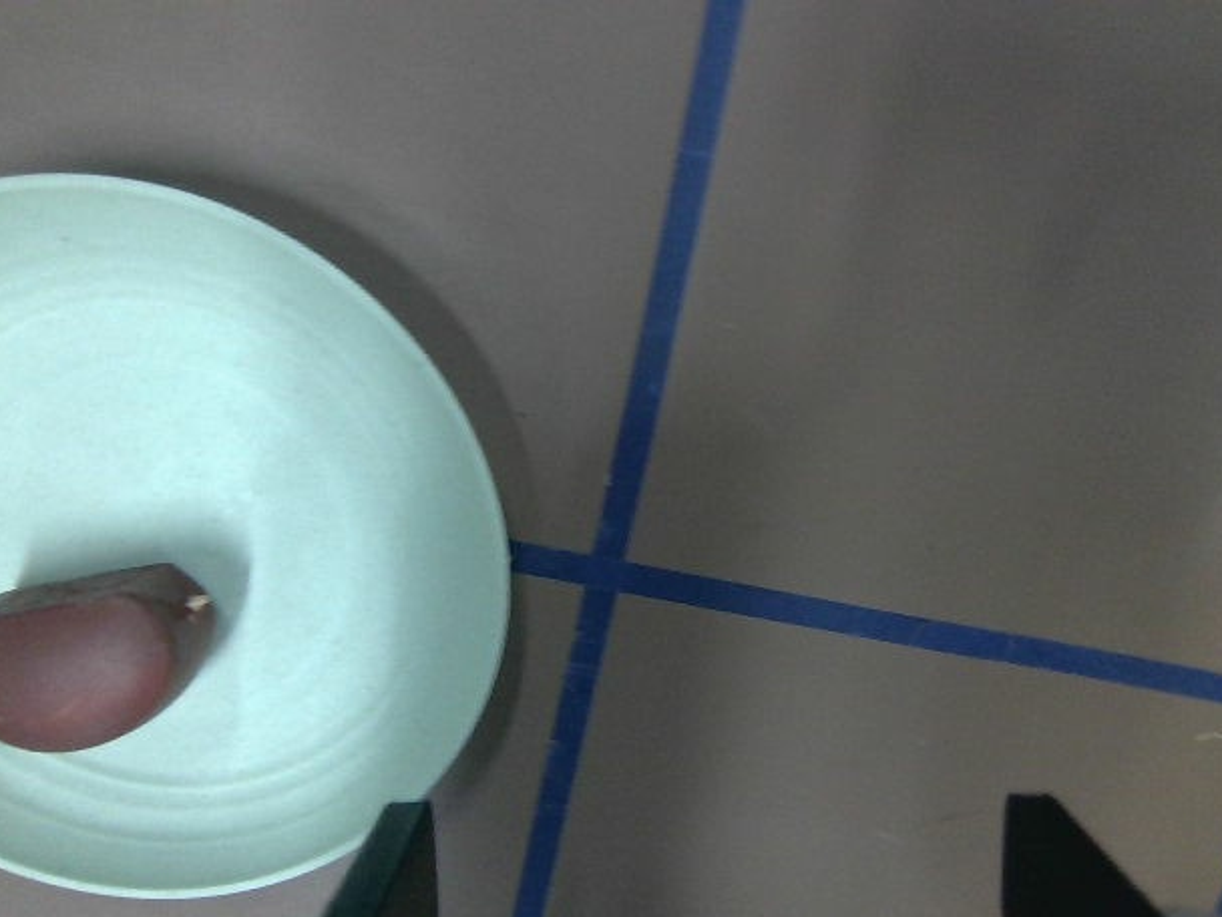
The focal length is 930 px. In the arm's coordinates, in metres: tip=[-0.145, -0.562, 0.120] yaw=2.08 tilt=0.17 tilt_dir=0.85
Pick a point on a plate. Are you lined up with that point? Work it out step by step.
Plate: at (214, 407)
Going straight down, the gripper lands at: (658, 571)
Offset right in the picture: about -0.122 m
Offset up in the picture: about 0.053 m
Picture right, in the arm's axes = (cos(yaw), sin(yaw)) = (cos(2.08), sin(2.08)) = (-0.487, 0.873)
Picture up, in the arm's axes = (-sin(yaw), cos(yaw)) = (-0.873, -0.487)
Move = offset right * picture right + offset up * picture up = -0.122 * (-0.487, 0.873) + 0.053 * (-0.873, -0.487) = (0.013, -0.132) m
Target = tip + move = (-0.145, -0.562) + (0.013, -0.132) = (-0.132, -0.694) m
Distance to move = sqrt(0.013^2 + (-0.132)^2) = 0.133 m
Lined up (within 0.02 m)? 0.133 >= 0.02, so no
